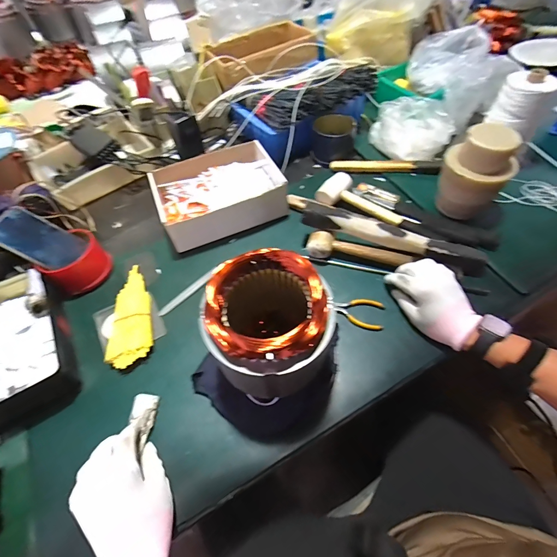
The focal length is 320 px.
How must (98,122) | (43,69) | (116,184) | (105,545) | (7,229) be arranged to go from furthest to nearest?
(43,69) > (98,122) > (116,184) > (7,229) > (105,545)

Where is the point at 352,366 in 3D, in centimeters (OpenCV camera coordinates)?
(11.2, 13.3, 47.9)

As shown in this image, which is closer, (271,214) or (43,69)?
(271,214)

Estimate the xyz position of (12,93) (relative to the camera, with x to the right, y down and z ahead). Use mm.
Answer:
(-880, -614, 1046)

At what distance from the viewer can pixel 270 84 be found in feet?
2.640

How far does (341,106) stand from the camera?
27.79 inches

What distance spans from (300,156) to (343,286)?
0.389 m

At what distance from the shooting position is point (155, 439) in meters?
0.434

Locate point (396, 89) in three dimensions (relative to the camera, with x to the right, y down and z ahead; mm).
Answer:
(302, -481, 806)

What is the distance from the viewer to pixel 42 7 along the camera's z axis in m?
1.168

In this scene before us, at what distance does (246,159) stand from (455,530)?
2.410 ft

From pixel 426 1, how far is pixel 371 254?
32.23 inches

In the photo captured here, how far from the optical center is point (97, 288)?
0.602 m

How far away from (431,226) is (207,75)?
0.699 metres

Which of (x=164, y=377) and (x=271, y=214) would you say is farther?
(x=271, y=214)

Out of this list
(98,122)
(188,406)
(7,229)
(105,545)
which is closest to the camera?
(105,545)

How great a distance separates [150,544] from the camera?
33.2cm

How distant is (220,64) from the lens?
77.7 centimetres

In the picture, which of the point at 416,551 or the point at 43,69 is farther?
the point at 43,69

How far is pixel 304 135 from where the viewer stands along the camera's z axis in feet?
2.459

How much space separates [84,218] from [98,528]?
0.573m

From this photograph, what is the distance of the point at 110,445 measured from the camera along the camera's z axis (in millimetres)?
387

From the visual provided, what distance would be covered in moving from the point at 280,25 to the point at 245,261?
0.848m
